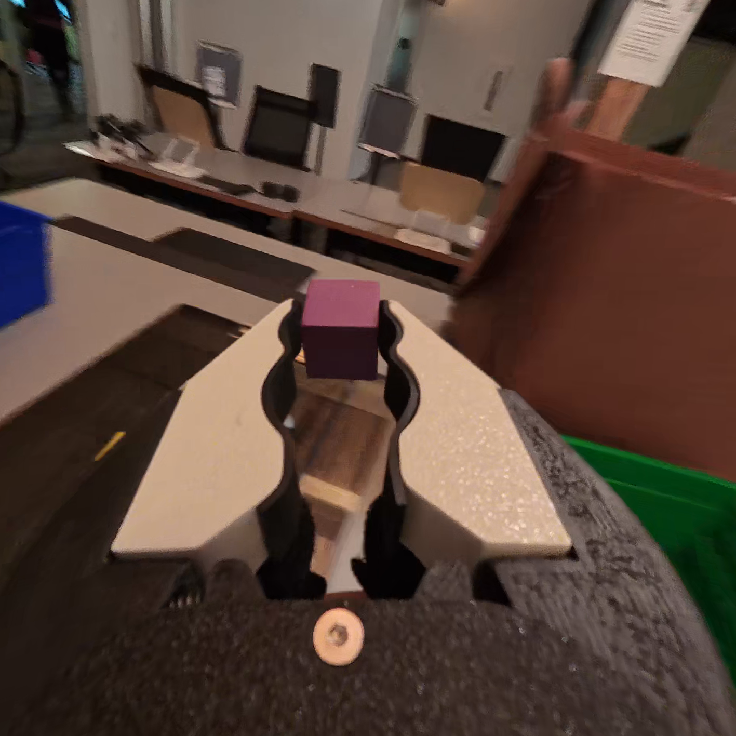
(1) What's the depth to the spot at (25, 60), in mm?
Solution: 4305 mm
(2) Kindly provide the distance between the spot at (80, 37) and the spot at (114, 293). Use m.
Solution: 5.263 m
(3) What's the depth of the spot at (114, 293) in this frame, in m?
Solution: 0.500 m
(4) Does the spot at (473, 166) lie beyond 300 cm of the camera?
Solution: no
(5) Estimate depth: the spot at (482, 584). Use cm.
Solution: 6.7 cm
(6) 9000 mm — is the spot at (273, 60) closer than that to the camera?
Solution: yes
